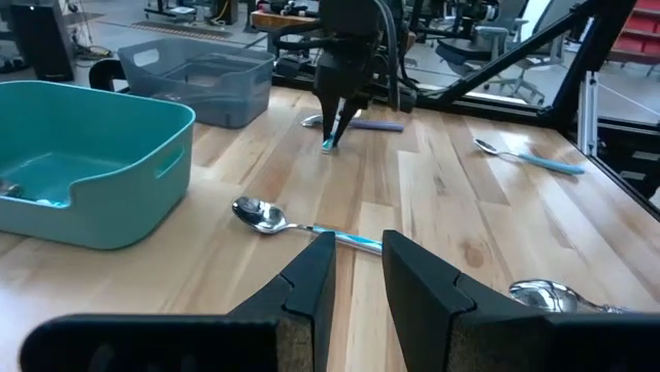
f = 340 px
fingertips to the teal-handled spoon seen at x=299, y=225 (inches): 8.3
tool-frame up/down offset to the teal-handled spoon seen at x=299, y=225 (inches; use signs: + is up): -3.4
